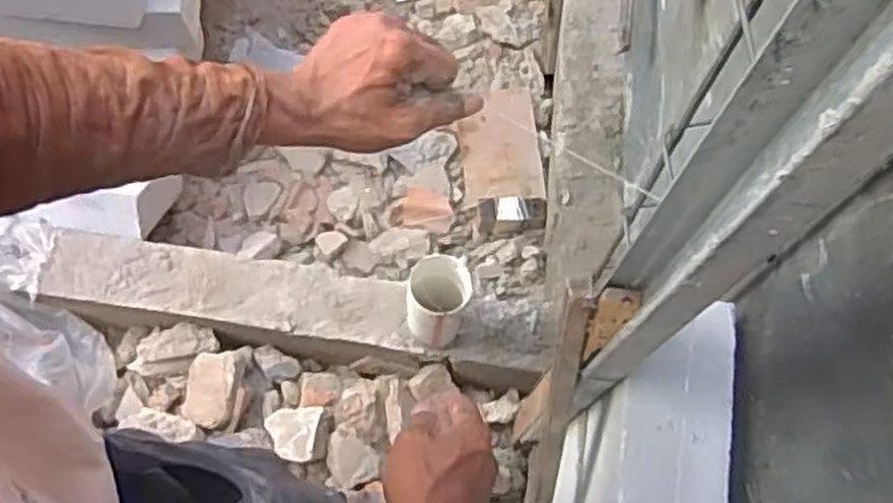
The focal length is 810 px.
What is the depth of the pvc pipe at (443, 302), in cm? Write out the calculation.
Edges: (439, 254), (439, 350)
Real span ≈ 16.0 cm
Span in pixels = 350 - 254 = 96 px
Distance from the camera = focal length * real span / span in pixels = 810 * 16.0 / 96 = 135.0 cm
